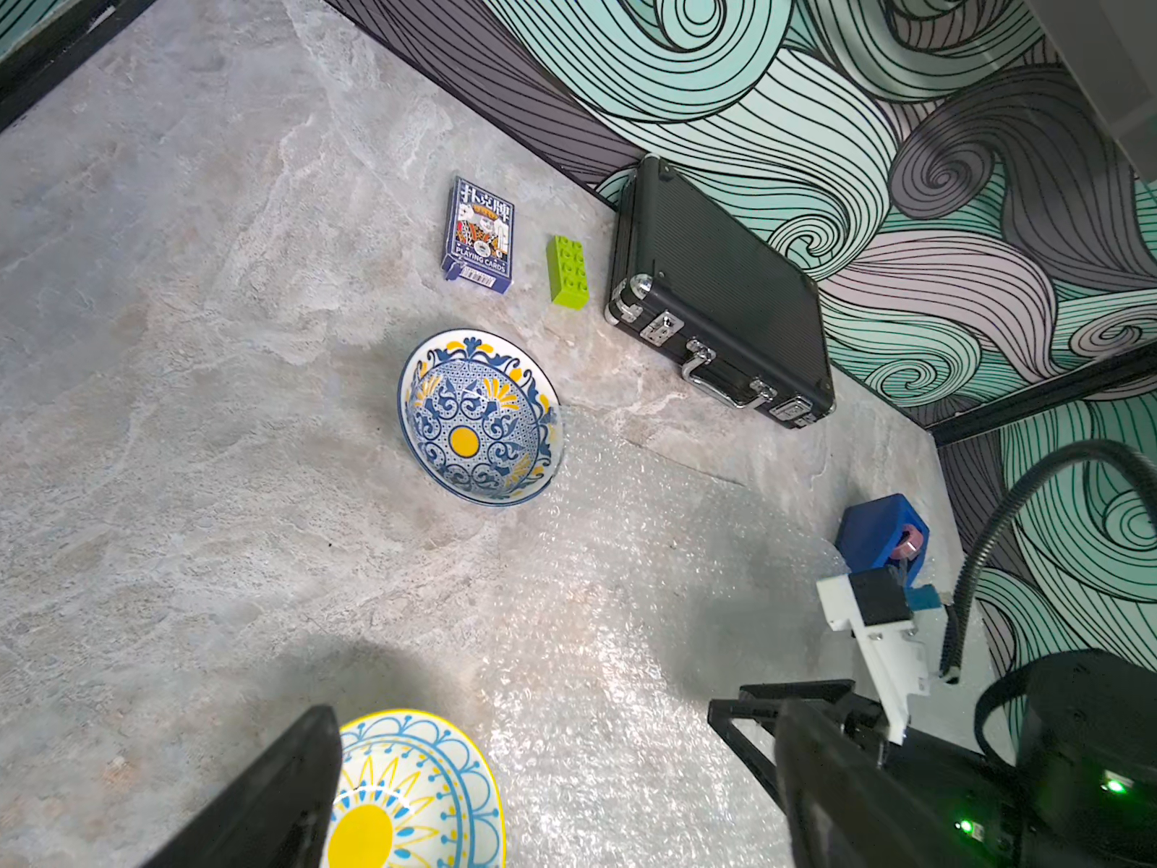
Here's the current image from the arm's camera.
Query: What is the real-world size of the black case at its longest? Round it.
Result: Based on the photo, the length of the black case is estimated at 30 centimeters.
Query: Between the bubble wrap and the black case, what's closest to the camera?
Result: Between the bubble wrap and the black case, the lens is nearest to the bubble wrap.
